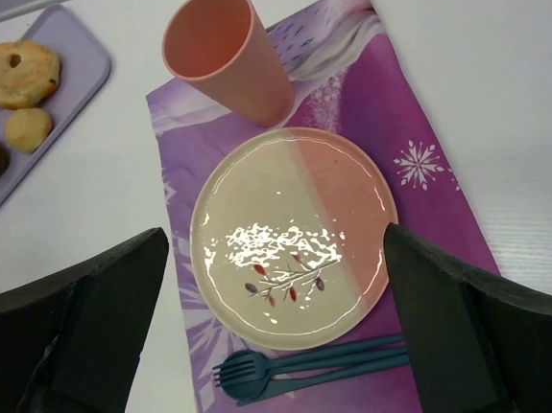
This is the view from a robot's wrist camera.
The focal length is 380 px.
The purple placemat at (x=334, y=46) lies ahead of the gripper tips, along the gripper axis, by 0.284 metres.
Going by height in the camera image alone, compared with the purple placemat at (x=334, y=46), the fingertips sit lower.
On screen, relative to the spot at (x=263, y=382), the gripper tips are higher.
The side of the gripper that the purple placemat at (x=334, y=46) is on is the right.
